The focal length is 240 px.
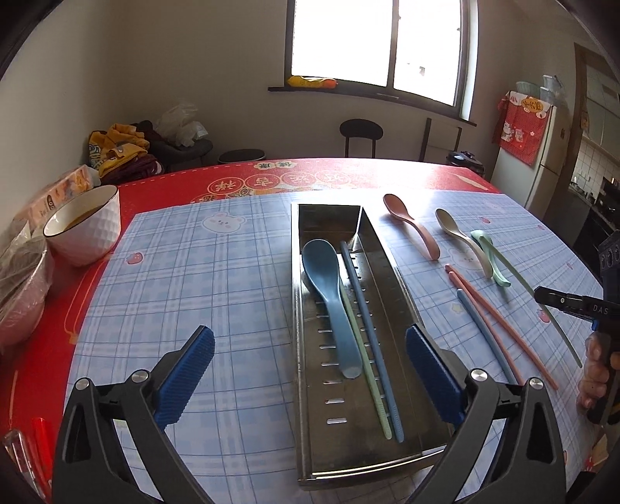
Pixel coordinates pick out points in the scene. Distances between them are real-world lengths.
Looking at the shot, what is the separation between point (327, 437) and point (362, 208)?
255 mm

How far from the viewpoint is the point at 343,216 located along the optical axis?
0.301m

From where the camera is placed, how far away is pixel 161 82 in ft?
2.543

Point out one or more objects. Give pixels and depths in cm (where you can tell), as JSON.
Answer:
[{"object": "green spoon", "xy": [491, 257], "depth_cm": 28.1}, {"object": "steel utensil tray", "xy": [391, 279], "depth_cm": 20.7}, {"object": "beige spoon", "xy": [460, 236], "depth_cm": 30.3}, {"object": "white bowl", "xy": [83, 229]}, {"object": "pink spoon", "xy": [397, 208], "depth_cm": 35.8}, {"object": "bagged bowl", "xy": [19, 279]}]

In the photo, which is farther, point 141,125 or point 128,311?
point 141,125

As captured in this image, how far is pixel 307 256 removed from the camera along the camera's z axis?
249 millimetres

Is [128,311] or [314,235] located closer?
[128,311]

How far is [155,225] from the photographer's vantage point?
31.8cm

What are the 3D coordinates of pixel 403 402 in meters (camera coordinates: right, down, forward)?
(0.072, 0.109, 0.146)

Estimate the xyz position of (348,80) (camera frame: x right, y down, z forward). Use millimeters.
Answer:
(248, -1083, 1146)

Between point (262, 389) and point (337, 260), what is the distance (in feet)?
0.472

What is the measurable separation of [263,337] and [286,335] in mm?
19

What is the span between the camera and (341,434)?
0.425ft

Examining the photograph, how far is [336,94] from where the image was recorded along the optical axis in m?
1.074

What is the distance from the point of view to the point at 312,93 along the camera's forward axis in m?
1.049

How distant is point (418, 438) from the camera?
0.121 metres

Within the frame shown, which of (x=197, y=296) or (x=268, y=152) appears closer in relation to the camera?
(x=197, y=296)

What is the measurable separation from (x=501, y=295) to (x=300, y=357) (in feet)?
0.895
